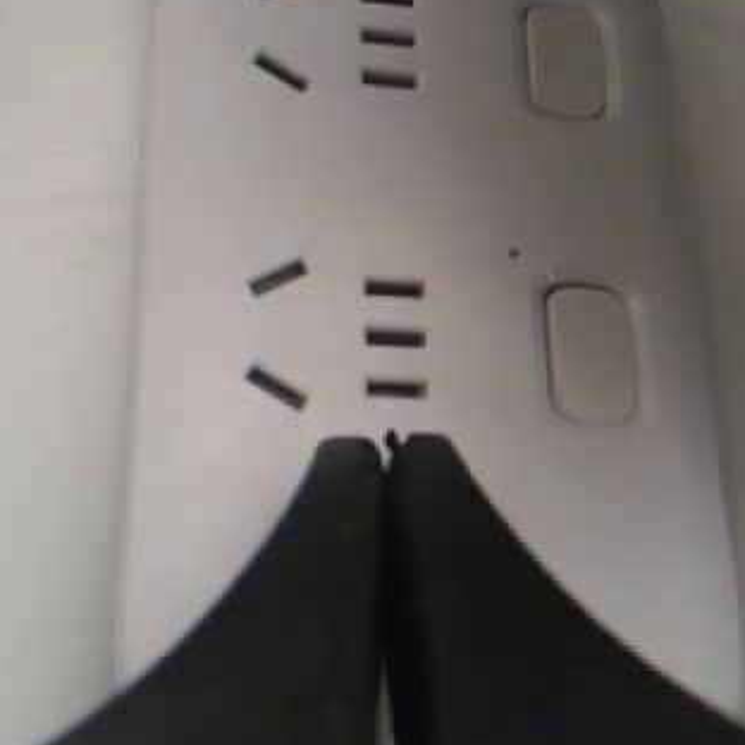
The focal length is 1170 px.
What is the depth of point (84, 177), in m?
0.163
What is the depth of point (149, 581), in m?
0.128
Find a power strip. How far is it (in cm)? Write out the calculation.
Location: (414, 223)
Opposite edges: (146, 201), (687, 230)
Apparent size = √((687 - 146)² + (230 - 201)²) = 542 px
True size ≈ 7.0 cm
Distance = focal length × true size / apparent size = 1170 × 7.0 / 542 = 15.1 cm
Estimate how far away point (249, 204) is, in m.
0.146
